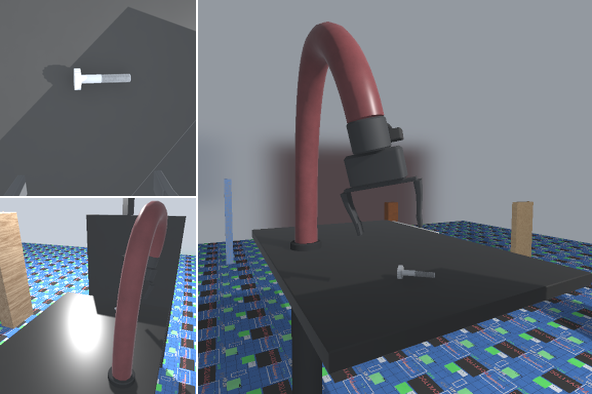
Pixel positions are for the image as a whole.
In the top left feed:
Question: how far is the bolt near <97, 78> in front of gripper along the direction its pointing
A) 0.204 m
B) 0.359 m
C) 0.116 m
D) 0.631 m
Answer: C

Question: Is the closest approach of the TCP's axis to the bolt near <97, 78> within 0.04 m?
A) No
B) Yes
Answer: A

